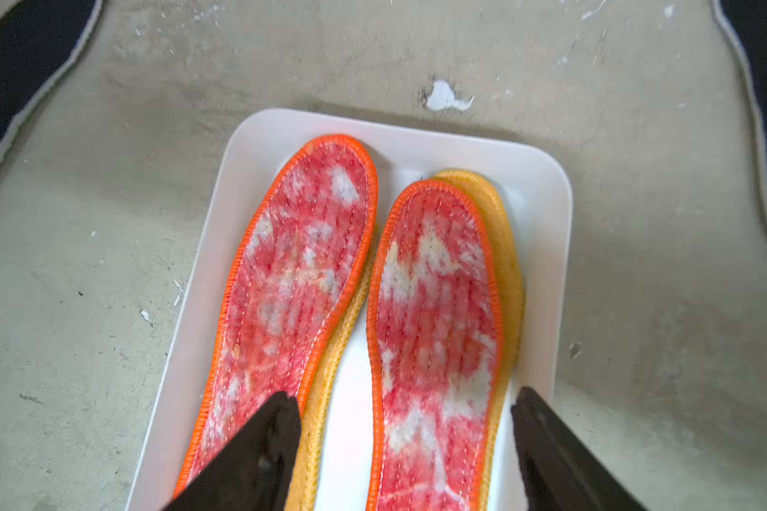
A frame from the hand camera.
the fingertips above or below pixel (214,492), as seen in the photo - Above
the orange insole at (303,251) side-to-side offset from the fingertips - Left 2 in
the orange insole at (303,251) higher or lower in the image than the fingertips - Higher
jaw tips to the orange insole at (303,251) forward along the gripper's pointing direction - 4 in
